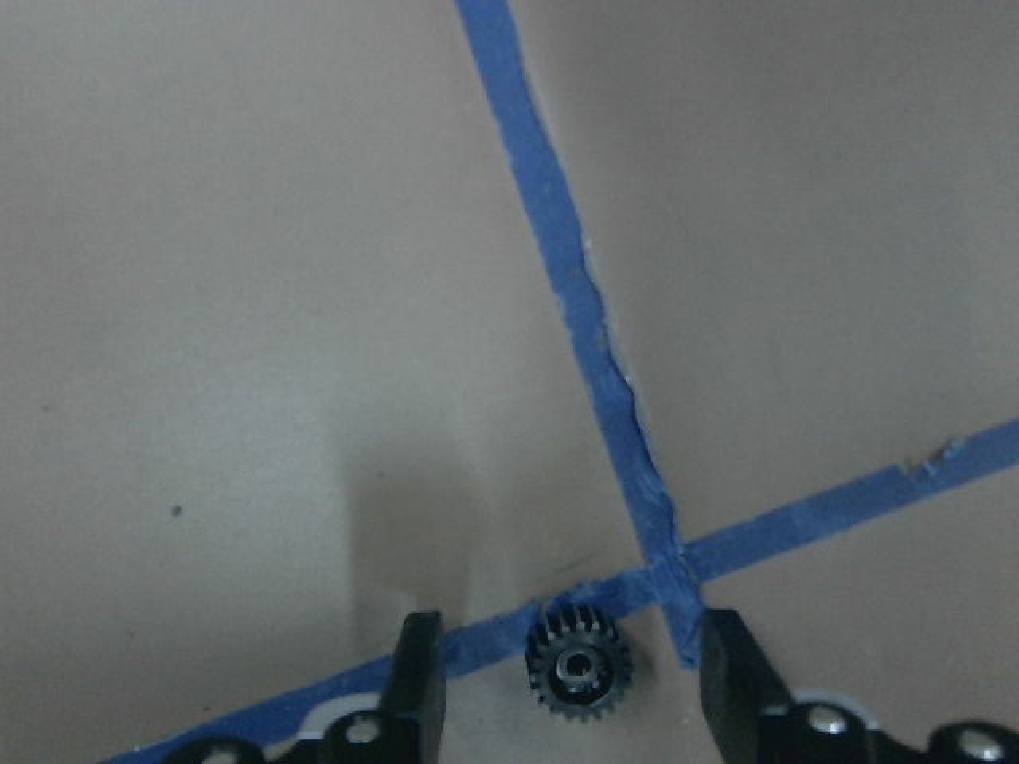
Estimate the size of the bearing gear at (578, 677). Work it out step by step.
True size ~ 2.2 cm
Endpoints: (578, 607), (578, 717)
Size in the image = 717 - 607 = 110 px
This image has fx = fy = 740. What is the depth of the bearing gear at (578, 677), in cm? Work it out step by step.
Depth = focal length * true size / size in the image = 740 * 2.2 / 110 = 14.8 cm
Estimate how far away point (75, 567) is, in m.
0.152
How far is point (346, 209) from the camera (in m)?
0.149
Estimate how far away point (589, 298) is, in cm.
15.4
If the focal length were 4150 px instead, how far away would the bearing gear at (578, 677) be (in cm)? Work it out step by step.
Depth = focal length * true size / size in the image = 4150 * 2.2 / 110 = 83.0 cm
